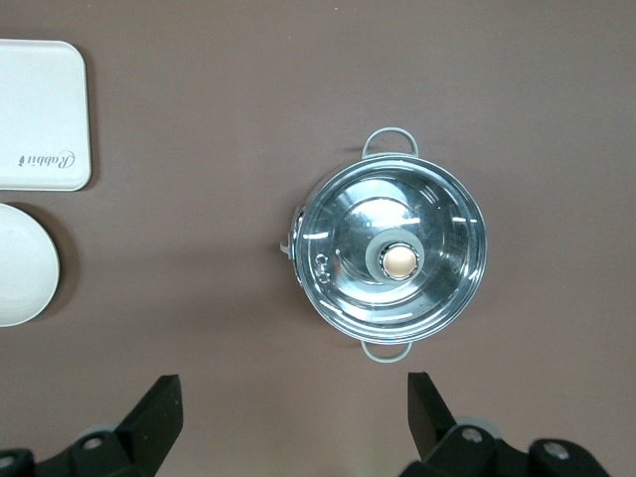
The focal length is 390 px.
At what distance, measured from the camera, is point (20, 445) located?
0.667 m

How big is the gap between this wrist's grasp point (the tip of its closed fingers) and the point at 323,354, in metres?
0.501

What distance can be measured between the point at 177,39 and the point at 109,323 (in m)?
0.469

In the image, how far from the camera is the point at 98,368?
25.64 inches

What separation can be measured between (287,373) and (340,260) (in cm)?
23.4

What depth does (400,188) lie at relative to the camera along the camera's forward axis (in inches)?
21.88

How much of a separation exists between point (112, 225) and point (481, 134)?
603mm

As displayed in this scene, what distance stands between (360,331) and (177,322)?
31.0 centimetres

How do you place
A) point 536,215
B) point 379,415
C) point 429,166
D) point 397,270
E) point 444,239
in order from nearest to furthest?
point 397,270
point 429,166
point 444,239
point 536,215
point 379,415

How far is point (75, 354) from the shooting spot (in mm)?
648

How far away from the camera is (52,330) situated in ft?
2.109

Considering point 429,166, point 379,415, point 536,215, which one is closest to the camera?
point 429,166

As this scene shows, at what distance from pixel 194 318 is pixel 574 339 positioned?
0.640 metres

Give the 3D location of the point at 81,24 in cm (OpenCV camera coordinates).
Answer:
(-35.9, -32.5, 57.3)

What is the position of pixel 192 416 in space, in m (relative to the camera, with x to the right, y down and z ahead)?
(-0.221, 0.305, 0.659)

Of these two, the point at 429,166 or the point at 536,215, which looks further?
the point at 536,215

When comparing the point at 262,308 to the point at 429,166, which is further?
the point at 262,308

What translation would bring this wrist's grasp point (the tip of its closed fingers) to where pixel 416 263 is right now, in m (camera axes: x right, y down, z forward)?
(0.130, -0.030, 0.311)

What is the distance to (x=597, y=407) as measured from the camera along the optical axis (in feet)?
2.165

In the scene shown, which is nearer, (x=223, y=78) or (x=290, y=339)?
(x=223, y=78)

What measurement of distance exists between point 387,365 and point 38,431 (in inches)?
24.29

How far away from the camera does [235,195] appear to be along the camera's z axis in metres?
0.611

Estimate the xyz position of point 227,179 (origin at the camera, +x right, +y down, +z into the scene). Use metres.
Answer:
(-0.148, -0.096, 0.607)

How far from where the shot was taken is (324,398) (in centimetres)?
65.7

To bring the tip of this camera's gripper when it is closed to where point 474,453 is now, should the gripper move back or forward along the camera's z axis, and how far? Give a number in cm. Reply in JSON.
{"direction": "back", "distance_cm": 6.7}

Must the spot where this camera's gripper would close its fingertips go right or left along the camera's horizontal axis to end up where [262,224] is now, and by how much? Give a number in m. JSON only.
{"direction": "left", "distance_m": 0.082}

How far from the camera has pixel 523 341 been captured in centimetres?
64.3
